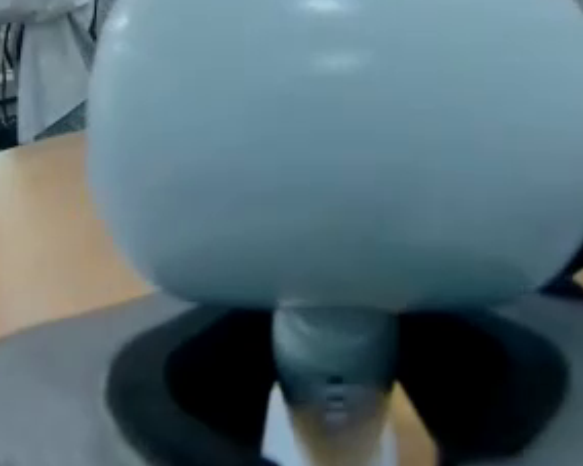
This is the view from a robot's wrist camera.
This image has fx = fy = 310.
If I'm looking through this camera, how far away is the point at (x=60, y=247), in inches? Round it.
10 in.

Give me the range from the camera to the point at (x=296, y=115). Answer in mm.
40 mm.

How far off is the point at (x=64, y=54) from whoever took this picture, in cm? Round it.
65 cm.

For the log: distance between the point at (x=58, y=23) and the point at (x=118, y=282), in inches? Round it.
33 in.

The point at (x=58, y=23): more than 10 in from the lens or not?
Yes.

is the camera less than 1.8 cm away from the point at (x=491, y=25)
No.

